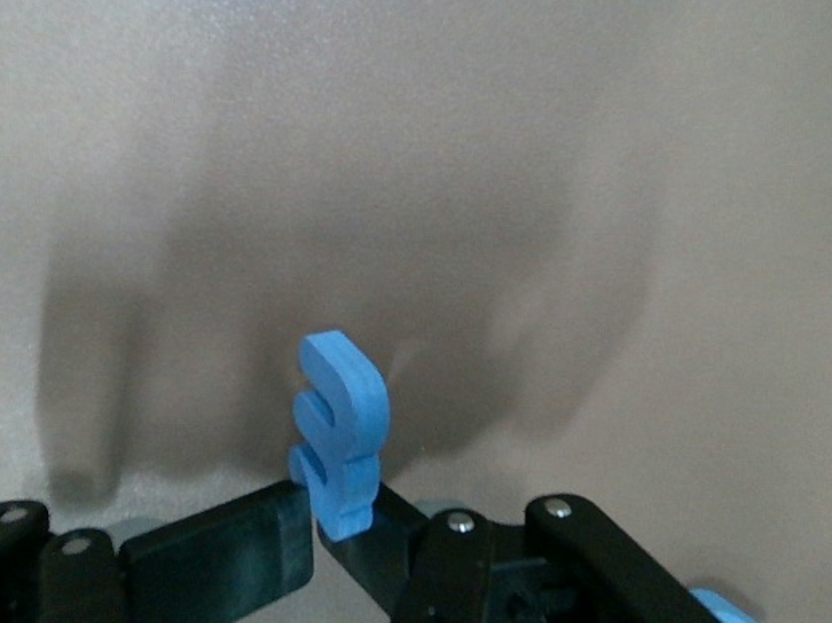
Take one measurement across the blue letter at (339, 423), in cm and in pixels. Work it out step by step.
Physical span ≈ 4.0 cm
Opposite edges: (330, 538), (347, 338)
Span in the image = √((347 - 330)² + (538 - 338)²) = 201 px
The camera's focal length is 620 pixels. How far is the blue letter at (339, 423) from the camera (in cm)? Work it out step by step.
Depth = focal length · physical span / span in the image = 620 · 4.0 / 201 = 12.3 cm
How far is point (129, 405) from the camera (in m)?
0.138
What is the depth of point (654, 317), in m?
0.151
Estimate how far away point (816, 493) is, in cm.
17.2
